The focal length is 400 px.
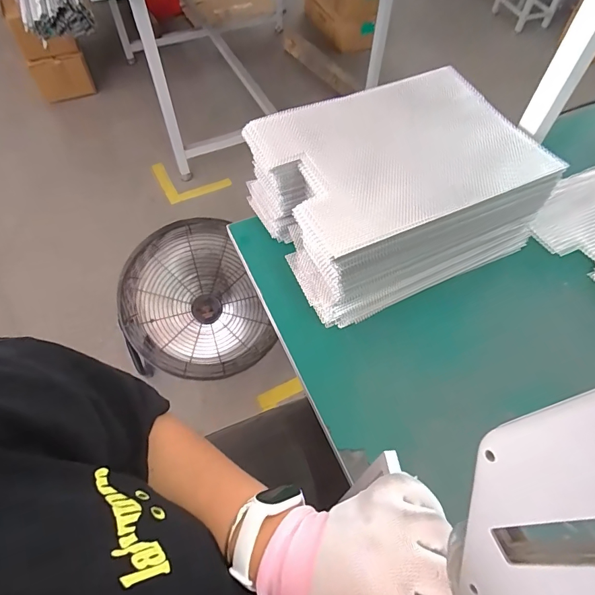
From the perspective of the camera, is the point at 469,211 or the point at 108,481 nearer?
the point at 108,481

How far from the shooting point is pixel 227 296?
3.512ft

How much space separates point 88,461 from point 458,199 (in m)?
0.45

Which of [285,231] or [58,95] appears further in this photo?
[58,95]

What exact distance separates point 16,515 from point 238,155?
1.65 m

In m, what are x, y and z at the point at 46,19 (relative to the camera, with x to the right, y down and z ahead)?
(-0.784, -0.871, 1.256)

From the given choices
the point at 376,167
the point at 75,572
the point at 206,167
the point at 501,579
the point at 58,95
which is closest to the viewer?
the point at 501,579

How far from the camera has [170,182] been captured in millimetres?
1713

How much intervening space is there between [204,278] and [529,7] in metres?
2.42

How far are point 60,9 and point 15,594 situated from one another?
1610 millimetres

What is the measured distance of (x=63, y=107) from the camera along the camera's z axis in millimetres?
2174

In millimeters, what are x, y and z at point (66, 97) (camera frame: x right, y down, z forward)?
(-1204, -1043, 2090)

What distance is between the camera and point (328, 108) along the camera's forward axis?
56.4 cm

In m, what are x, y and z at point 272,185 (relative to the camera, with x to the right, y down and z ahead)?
(-0.032, -0.148, 0.531)

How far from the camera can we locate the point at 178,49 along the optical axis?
214.0cm

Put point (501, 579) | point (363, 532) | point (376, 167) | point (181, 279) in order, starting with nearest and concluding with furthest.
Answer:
point (501, 579), point (363, 532), point (376, 167), point (181, 279)

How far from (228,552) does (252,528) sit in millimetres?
26

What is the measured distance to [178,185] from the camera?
1753 mm

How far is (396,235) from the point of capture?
0.45 meters

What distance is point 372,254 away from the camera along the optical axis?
0.45 metres

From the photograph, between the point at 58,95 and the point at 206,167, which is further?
the point at 58,95

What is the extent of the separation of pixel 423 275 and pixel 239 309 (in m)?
0.63

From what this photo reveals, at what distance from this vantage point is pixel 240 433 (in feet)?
1.93
